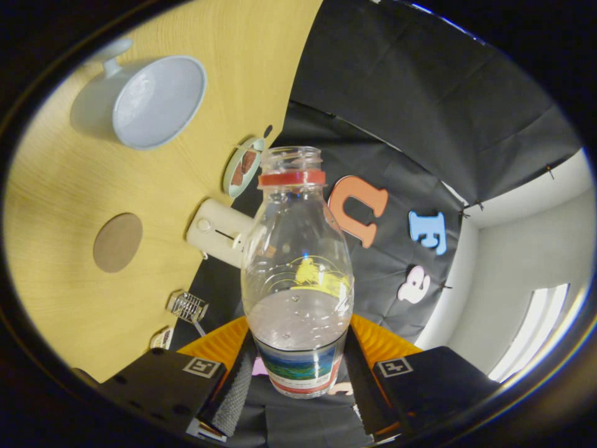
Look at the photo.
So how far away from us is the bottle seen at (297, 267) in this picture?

about 3.4 inches

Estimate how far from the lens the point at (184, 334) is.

about 25.6 inches

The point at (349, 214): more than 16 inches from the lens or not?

yep

